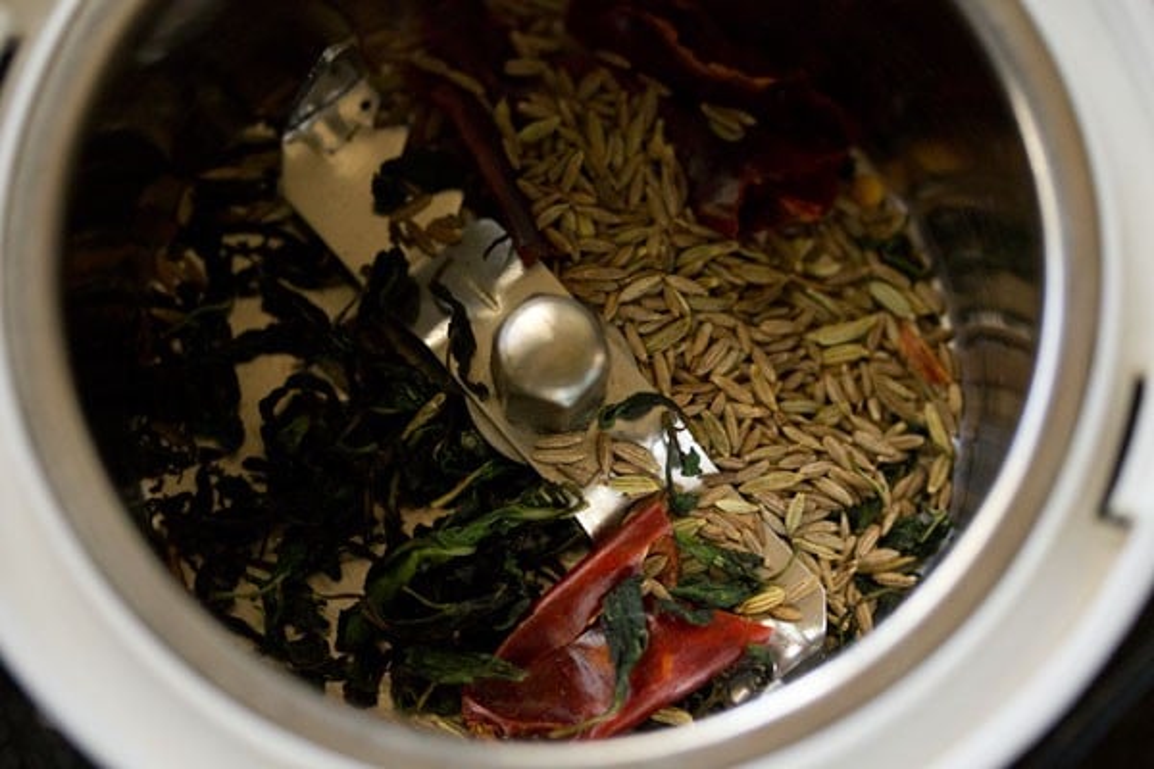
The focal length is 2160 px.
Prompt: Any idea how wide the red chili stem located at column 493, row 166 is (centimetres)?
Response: 0.3 centimetres

